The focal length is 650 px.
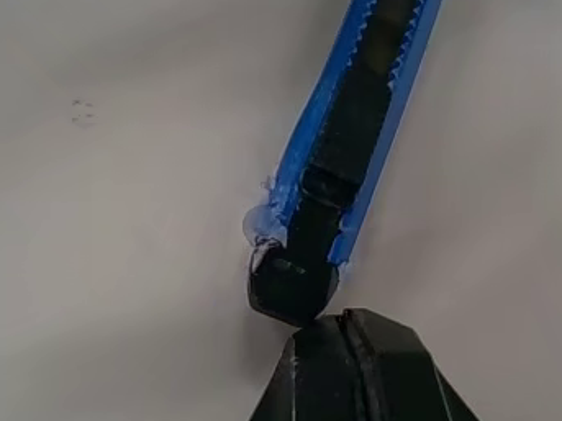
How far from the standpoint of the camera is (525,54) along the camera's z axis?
0.13 m

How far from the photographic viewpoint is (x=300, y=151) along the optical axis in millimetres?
103

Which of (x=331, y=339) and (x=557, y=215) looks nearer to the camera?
(x=331, y=339)

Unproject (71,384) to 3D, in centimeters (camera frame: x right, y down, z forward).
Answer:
(-3.1, 2.5, 9.2)

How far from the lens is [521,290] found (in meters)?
0.11

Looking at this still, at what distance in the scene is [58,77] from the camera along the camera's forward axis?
0.11 m

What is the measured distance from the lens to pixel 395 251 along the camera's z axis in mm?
109

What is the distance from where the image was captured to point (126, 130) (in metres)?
0.11

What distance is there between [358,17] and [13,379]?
80 mm

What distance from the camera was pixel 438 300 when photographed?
0.355 feet

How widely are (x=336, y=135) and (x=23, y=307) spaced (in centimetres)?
5.4

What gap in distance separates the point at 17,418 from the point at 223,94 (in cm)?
6.2

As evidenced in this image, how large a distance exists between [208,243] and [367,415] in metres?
0.05

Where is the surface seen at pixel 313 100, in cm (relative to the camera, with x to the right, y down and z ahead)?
(0.5, -1.8, 10.7)

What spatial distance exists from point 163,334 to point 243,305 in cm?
1.3

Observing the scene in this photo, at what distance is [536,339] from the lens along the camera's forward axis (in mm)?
109

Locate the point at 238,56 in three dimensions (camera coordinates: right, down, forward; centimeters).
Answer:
(-0.8, -2.7, 11.8)

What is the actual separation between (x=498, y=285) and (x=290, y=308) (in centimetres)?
4.3

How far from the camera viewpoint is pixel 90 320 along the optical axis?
9.6cm

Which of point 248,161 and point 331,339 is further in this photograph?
point 248,161
